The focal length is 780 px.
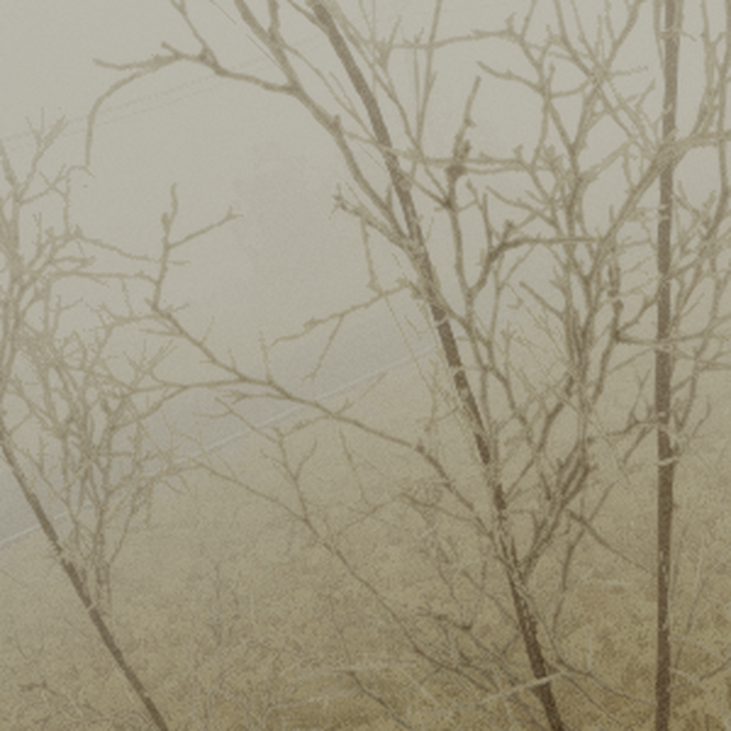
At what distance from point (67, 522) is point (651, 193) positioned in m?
31.6

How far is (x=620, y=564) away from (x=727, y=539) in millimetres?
1590

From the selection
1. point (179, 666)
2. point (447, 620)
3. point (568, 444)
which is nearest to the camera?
point (447, 620)

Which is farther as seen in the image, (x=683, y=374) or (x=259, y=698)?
(x=683, y=374)

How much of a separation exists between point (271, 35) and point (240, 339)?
3019 cm

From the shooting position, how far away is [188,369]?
105 feet

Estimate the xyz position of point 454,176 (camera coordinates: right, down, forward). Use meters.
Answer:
(0.45, -0.93, 3.90)

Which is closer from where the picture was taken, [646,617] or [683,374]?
[646,617]

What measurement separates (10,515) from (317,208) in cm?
2303

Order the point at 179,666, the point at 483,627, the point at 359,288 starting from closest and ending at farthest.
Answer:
the point at 483,627, the point at 179,666, the point at 359,288

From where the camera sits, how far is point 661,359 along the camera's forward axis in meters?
5.74

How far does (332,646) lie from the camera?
39.4 ft

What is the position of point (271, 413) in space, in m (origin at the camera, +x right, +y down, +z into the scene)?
(-2.74, 1.48, 23.71)

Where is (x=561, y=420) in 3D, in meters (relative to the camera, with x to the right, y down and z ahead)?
(4.25, 1.20, 16.41)

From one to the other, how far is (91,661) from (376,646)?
5287mm

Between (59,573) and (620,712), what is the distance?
1366cm

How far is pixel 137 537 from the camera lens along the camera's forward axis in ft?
59.2
